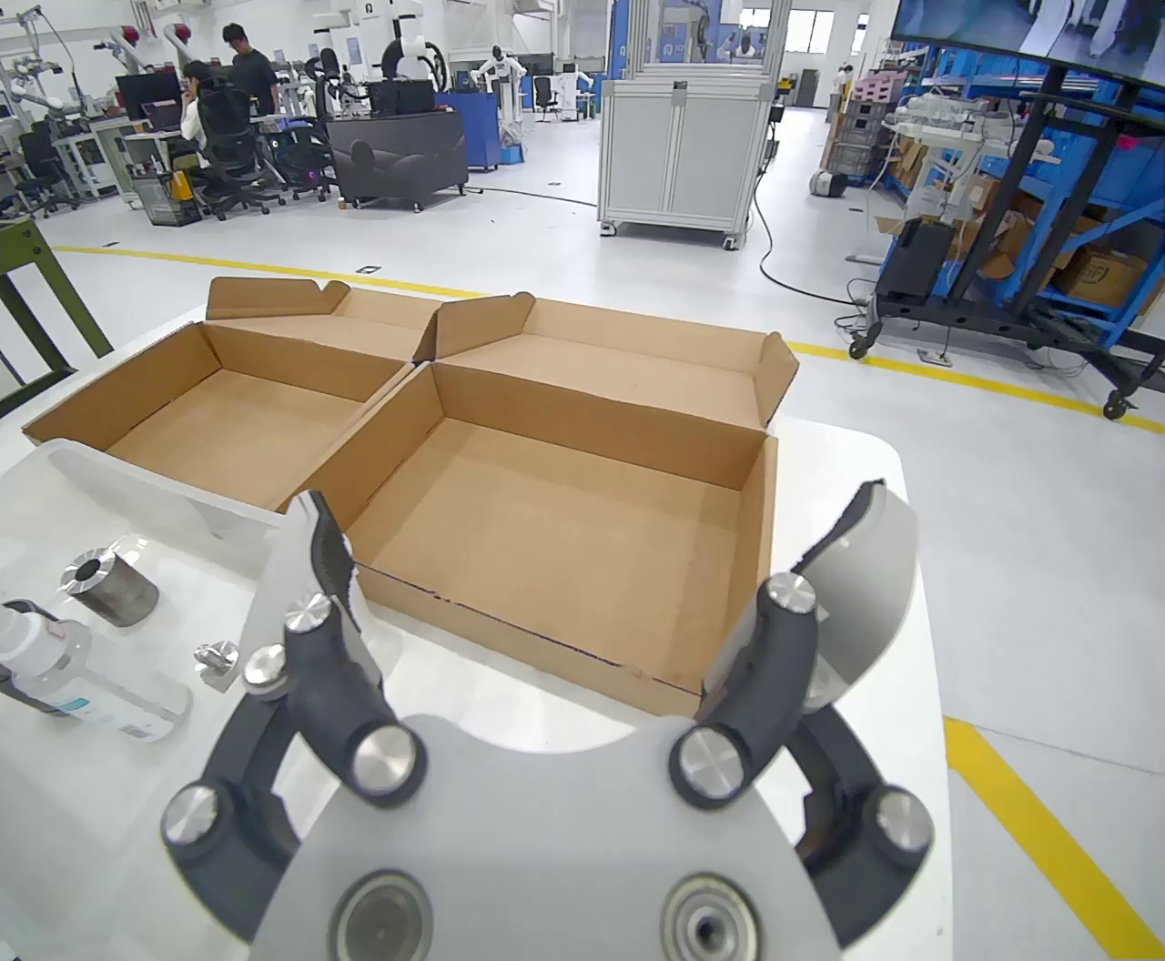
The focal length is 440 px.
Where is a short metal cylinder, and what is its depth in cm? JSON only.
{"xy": [110, 586], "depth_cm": 29.0}
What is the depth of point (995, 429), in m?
1.35
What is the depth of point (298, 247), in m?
2.78
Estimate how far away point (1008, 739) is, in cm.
71.0
